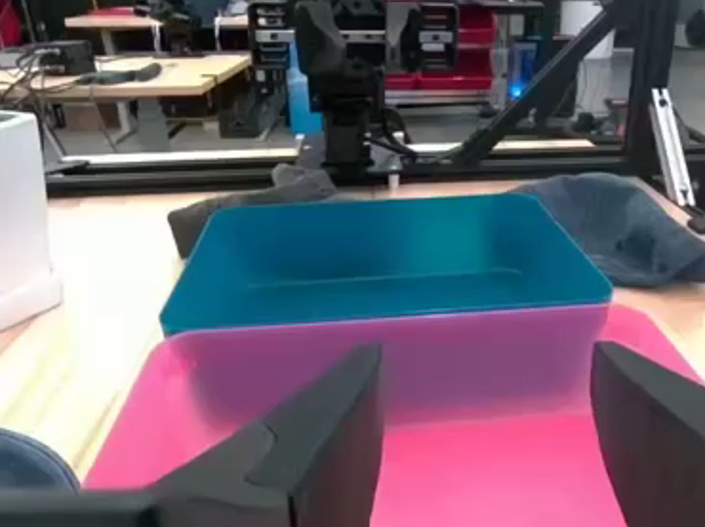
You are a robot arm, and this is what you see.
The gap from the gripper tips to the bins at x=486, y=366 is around 247 mm.
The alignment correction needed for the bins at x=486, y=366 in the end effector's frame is 18 mm right and 118 mm down.
